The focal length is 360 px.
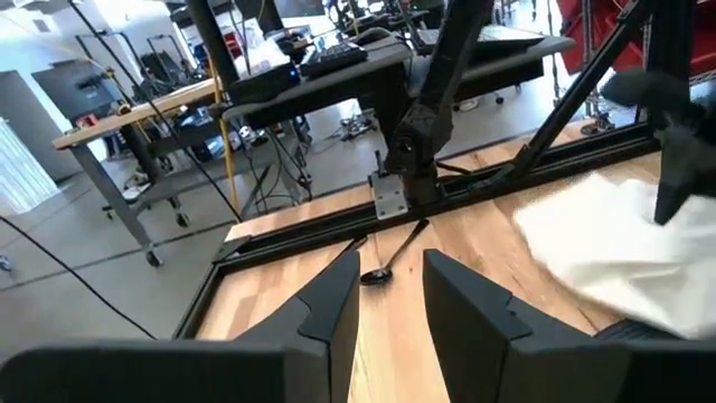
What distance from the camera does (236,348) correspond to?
0.035 metres

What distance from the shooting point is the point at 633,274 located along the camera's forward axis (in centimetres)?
36.5

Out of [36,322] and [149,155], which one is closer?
[36,322]

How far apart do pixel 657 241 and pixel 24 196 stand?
5962 millimetres

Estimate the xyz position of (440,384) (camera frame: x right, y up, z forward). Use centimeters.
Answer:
(7.3, -16.5, 33.1)

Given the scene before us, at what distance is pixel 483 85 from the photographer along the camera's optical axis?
0.823 metres

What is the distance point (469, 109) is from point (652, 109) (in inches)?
132.30

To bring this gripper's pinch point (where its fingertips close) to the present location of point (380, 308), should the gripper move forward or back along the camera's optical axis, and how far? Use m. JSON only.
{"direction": "forward", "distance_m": 0.329}

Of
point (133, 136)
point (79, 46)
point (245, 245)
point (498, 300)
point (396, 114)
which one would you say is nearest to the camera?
point (498, 300)

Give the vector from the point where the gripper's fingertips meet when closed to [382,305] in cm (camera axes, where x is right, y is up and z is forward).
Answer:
(1.6, -10.3, 33.4)

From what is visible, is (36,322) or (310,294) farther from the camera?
(36,322)

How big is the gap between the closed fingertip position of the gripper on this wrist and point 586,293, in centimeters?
34.1

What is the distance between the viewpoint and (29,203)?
4.413 metres

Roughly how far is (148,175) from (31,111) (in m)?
2.800

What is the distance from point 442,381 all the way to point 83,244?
402.4cm

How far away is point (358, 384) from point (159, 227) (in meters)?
3.340

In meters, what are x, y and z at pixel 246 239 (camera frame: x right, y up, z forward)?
(-0.210, -0.062, 0.667)

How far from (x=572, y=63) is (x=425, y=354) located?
2.780m

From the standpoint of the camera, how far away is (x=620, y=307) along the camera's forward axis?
13.12 inches

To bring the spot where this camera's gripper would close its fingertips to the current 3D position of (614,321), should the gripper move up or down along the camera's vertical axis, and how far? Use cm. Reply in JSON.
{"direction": "down", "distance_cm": 8.8}

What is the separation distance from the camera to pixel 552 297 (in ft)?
1.228

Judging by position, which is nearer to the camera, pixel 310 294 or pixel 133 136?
pixel 310 294

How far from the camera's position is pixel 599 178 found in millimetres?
471

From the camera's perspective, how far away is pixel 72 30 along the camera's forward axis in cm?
426.7

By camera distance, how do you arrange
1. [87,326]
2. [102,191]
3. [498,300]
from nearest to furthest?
1. [498,300]
2. [87,326]
3. [102,191]

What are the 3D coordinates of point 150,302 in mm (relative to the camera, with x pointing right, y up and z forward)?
(-1285, -597, 2197)

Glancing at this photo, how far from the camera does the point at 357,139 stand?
3.598 m
